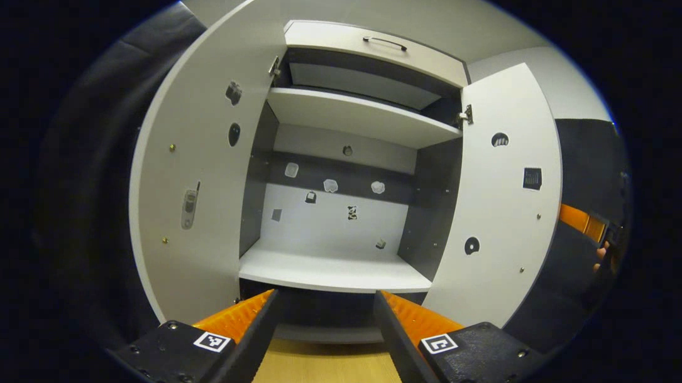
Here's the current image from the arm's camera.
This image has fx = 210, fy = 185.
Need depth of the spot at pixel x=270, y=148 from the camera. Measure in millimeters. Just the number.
558
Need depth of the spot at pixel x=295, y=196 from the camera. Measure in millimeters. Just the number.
607
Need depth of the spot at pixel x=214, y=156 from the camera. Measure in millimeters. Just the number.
202
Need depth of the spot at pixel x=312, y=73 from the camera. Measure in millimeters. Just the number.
508
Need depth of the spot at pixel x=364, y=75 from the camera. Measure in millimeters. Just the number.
485
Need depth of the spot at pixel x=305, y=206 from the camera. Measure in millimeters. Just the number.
609
